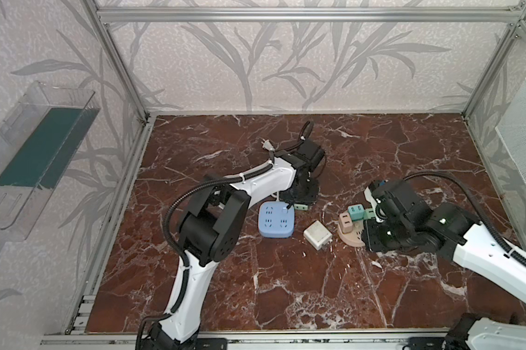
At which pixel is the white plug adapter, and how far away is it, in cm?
(317, 233), 91.5 cm
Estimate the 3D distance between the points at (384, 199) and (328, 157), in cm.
51.0
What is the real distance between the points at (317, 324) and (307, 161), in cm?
38.3
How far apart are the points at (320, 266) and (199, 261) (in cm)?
41.3
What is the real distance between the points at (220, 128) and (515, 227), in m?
0.982
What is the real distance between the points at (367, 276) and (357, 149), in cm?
42.1
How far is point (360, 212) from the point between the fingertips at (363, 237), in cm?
12.0
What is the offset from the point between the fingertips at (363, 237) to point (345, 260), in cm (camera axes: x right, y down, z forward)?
-2.5, 9.0, 10.7
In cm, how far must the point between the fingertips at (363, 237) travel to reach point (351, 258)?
14.2
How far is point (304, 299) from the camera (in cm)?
83.7
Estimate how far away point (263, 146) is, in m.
1.132
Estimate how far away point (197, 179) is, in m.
1.062
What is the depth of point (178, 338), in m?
0.631
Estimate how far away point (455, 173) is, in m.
1.076
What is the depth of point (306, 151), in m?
0.830
